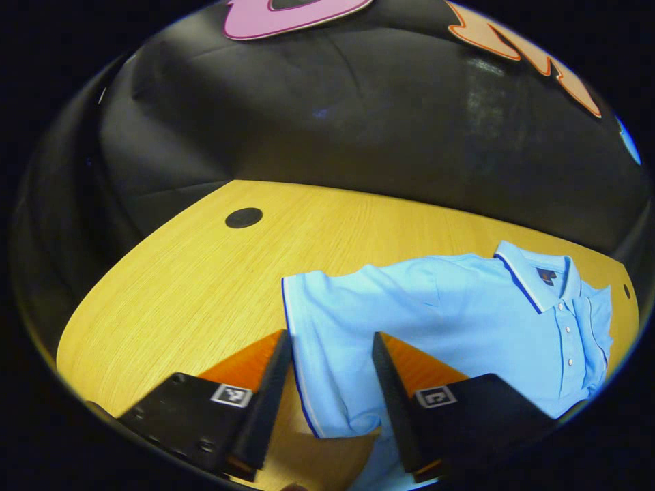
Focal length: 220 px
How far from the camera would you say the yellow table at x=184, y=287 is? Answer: 17.1 cm
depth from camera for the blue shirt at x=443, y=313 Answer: 14.8 cm
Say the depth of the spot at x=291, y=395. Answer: 10.6 cm
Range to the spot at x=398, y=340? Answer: 12.0 cm
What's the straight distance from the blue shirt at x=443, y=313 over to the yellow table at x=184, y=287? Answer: 23.1 cm
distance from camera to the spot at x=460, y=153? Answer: 22.4 cm
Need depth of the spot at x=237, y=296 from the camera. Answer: 16.6 cm
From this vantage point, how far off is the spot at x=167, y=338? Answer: 12.6 cm
